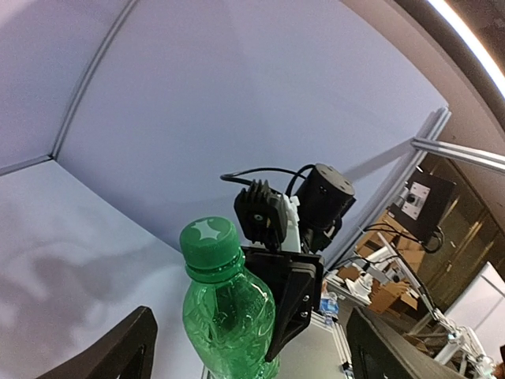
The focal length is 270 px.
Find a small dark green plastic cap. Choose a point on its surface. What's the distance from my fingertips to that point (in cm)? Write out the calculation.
Where the fingertips would meet: pixel (251, 324), depth ≈ 9.3 cm
Small dark green plastic cap: pixel (213, 253), depth ≈ 12.0 cm
Ahead = object depth - fingertip depth = 12.0 - 9.3 = 2.7 cm
Right of the fingertips ≈ -1.7 cm
Down from the fingertips ≈ -2.2 cm
Straight-line distance = √(ahead² + right² + down²) = √(2.7² + (-1.7)² + (-2.2)²) = 3.9 cm
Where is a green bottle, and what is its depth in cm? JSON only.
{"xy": [229, 312], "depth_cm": 13.0}
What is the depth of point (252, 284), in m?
0.141
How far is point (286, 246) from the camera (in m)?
0.243
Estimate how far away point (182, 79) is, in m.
0.735
